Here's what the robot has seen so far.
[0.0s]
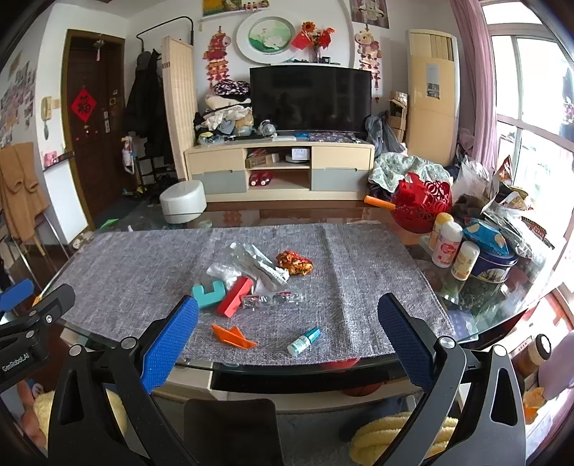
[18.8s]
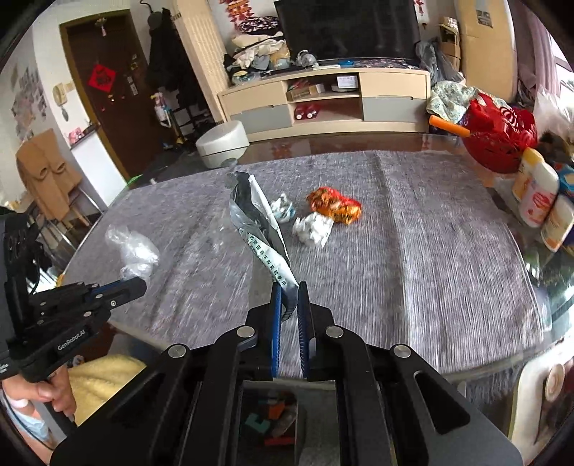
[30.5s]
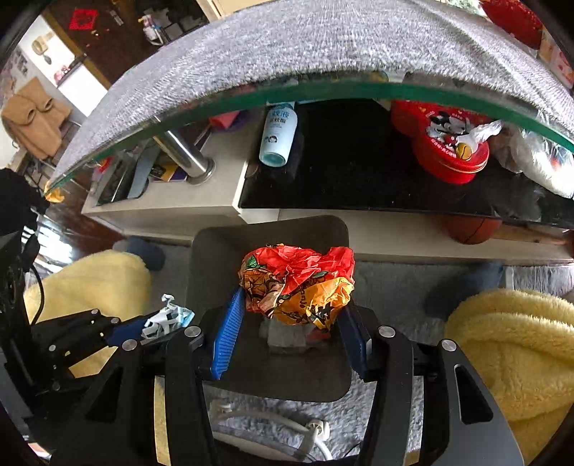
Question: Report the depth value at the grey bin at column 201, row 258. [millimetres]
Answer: 257 millimeters

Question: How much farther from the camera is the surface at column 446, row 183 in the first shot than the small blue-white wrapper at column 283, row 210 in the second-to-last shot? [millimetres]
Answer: 204 millimeters

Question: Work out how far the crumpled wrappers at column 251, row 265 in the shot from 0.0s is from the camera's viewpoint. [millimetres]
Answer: 398 millimeters

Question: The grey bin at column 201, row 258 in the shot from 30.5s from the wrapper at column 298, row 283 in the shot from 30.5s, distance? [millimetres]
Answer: 194 millimeters

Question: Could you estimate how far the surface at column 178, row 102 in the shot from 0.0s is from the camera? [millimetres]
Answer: 1331 millimeters

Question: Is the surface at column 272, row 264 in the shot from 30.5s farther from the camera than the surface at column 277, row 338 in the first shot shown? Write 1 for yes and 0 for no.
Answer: 0

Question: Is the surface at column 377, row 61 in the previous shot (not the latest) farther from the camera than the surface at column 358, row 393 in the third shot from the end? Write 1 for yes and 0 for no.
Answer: 1

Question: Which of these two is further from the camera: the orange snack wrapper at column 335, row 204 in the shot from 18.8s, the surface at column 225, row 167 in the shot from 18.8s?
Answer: the surface at column 225, row 167 in the shot from 18.8s

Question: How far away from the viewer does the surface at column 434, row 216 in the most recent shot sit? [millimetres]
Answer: 341 millimeters

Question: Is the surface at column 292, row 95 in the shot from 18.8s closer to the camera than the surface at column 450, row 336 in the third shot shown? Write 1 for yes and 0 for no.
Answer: 0

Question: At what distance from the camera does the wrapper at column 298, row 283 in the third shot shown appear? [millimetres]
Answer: 97 millimeters

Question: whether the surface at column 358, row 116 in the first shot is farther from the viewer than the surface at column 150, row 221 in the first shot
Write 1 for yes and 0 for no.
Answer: 1

